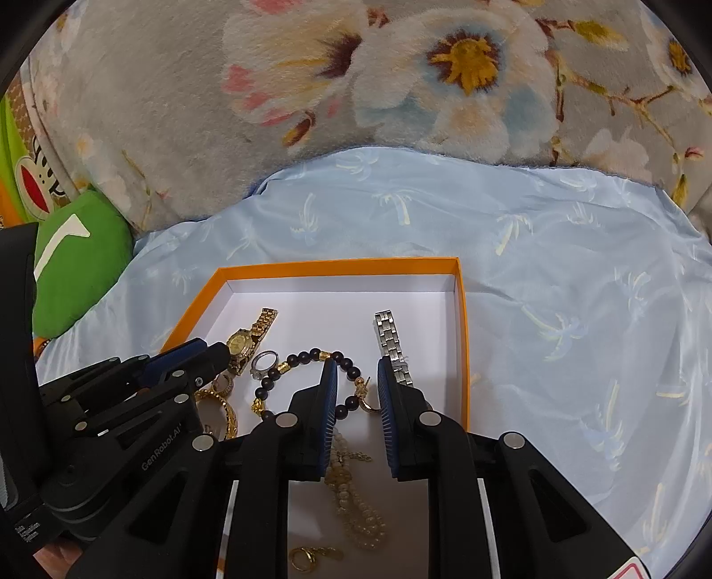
The box at (337, 267) sits deeper in the scene than the silver watch at (391, 339), by 1.3 inches.
In the real scene, the silver watch at (391, 339) and the small gold earring at (365, 392) are separated by 1.5 inches, point to point.
A string stretched from pixel (399, 361) to the box at (337, 267) would measure 3.3 inches.
The picture puts the small gold earring at (365, 392) at a depth of 5.9 inches.
